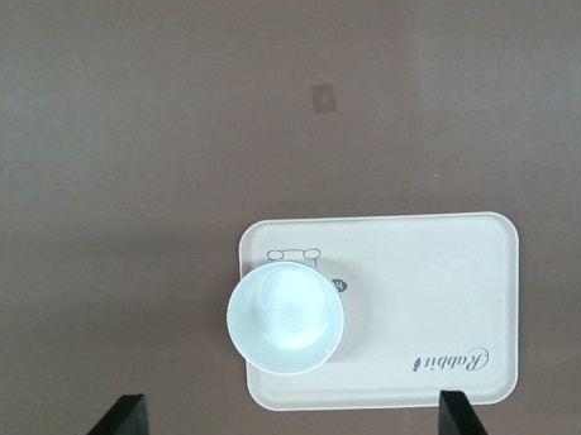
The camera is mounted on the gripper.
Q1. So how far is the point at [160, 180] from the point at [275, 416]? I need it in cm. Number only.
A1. 30.2

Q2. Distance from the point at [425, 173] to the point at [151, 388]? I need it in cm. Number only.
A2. 40.1

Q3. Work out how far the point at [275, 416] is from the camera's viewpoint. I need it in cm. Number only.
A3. 57.4

